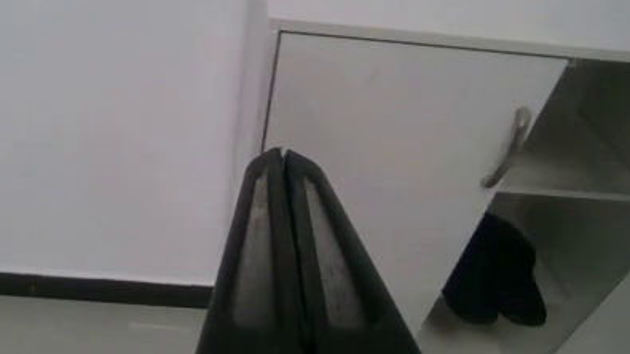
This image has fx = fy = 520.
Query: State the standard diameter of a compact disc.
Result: A standard compact disc is 12 centimeters in diameter.
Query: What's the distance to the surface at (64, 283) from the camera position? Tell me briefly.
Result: The surface at (64, 283) is at a depth of 0.937 metres.
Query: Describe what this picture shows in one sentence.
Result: A dark two-fingered gripper points toward a white cabinet with a metal-handled door and an open section holding a dark object, beside a white wall.
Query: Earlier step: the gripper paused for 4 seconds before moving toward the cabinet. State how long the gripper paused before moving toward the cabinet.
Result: 4 seconds
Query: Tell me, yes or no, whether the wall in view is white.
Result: Yes, the wall is white.
